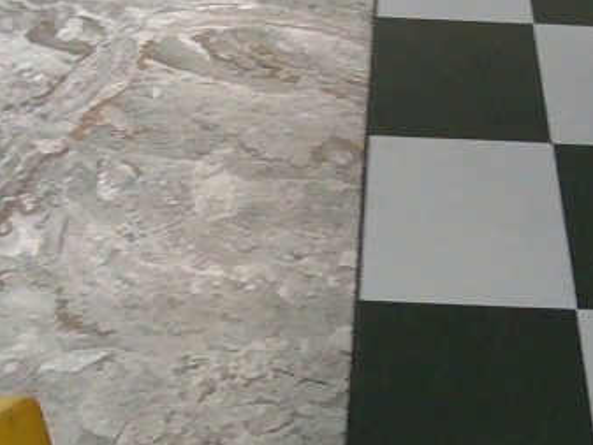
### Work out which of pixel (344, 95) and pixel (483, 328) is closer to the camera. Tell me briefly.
That's pixel (483, 328).

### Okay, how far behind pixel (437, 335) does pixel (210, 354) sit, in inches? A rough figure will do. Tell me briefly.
The gap is 2 inches.

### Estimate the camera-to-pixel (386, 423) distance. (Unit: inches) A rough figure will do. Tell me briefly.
5 inches, roughly.

